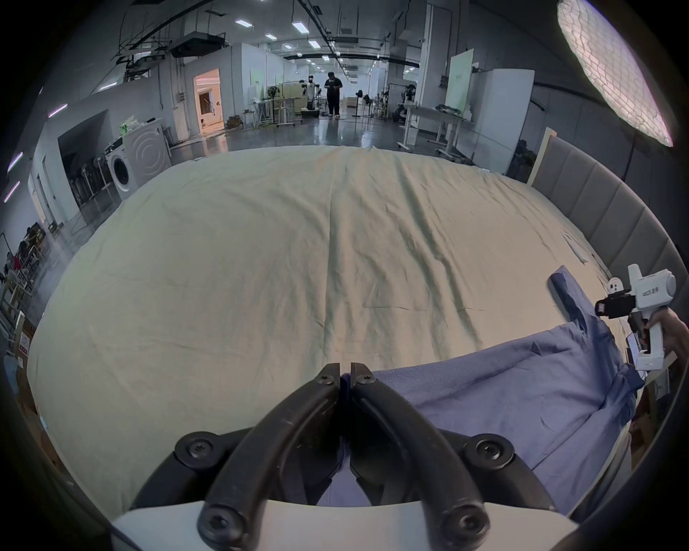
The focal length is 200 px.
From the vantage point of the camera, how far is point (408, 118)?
7.316ft

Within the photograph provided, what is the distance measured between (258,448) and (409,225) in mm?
354

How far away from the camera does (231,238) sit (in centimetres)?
29.4

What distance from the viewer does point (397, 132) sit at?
12.194 feet

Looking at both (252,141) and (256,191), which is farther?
(252,141)

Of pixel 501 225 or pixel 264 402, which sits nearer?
pixel 264 402

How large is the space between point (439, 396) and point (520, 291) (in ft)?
0.783

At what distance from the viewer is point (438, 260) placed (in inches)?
11.00

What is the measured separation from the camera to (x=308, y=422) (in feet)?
0.203

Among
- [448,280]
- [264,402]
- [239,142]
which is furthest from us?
[239,142]

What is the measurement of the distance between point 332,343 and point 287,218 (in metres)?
0.232

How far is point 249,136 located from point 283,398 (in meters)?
4.861

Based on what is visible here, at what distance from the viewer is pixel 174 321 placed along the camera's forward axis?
19.2cm

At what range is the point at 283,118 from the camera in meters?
3.856

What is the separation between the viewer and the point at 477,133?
7.570 ft

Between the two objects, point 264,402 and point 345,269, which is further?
point 345,269

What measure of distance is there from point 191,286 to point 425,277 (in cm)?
31.7

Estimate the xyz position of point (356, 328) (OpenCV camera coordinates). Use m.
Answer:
(0.012, 0.053, 0.206)

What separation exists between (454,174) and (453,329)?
0.624 m

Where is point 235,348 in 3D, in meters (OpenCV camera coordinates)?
(-0.112, 0.074, 0.182)

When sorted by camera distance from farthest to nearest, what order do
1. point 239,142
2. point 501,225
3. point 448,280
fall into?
point 239,142, point 501,225, point 448,280

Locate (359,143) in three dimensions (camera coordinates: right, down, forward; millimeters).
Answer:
(220, -2057, 2740)

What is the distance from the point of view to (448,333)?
0.670ft
